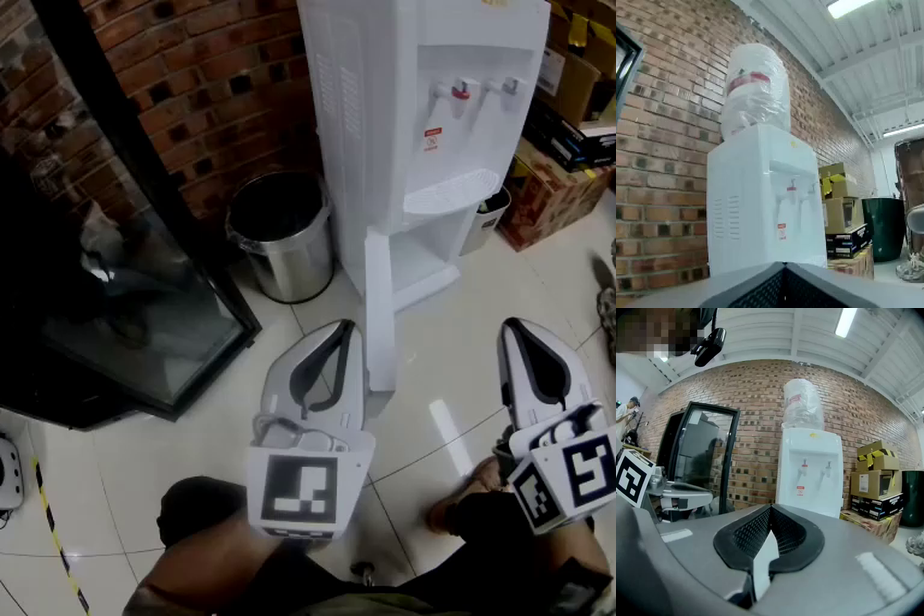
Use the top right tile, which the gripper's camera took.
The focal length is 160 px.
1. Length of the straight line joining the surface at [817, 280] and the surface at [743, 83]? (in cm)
62.1 centimeters.
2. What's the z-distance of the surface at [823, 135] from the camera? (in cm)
188.8 centimeters.
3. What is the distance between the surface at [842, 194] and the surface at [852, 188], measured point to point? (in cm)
16.7 centimeters.
